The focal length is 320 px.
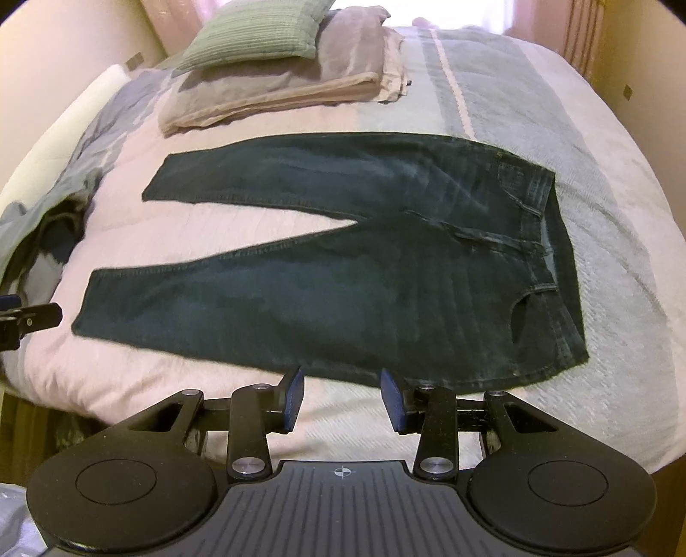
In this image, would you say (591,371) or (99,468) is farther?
(591,371)

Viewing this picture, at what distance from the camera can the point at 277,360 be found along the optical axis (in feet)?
1.43

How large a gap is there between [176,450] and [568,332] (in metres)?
0.47

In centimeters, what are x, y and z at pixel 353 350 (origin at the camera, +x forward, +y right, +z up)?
(42.1, 2.8, -7.9)

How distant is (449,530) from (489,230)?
0.49 m

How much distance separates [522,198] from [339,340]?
396mm

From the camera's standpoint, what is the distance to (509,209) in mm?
463

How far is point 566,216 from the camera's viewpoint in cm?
44.2

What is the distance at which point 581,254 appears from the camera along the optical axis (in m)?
0.41

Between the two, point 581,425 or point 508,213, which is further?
point 508,213

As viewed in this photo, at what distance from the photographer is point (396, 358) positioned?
405mm

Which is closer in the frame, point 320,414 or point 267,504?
point 267,504

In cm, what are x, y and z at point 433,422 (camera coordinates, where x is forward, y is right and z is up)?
(7.4, 2.6, -3.4)

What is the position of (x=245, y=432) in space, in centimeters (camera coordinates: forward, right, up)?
(6.9, -2.1, -3.4)

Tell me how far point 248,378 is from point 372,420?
0.18 meters

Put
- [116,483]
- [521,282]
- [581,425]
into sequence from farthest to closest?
[521,282], [581,425], [116,483]

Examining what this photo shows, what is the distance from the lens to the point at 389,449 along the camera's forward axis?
1.138 ft

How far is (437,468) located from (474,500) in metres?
0.01

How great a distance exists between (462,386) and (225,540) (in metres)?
0.40

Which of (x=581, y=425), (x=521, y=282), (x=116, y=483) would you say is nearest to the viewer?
(x=116, y=483)

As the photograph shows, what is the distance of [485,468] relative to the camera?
5.3cm

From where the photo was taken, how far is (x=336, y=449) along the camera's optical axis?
0.36 m

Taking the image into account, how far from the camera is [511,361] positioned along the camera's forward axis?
1.225ft
